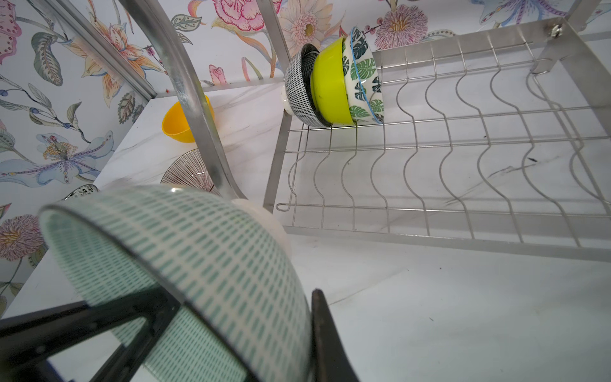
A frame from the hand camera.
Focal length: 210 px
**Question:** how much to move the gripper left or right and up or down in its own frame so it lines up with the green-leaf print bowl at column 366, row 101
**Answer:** 8.5 centimeters to the right; 5.3 centimeters up

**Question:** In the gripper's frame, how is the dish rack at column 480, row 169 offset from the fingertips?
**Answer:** 23.4 centimeters to the right; 2.1 centimeters down; 18.2 centimeters forward

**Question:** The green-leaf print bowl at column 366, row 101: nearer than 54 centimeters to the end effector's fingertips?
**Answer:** yes

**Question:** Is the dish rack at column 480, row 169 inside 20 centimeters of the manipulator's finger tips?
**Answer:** no

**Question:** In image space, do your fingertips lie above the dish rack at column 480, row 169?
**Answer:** no

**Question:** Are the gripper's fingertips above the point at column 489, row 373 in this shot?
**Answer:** yes

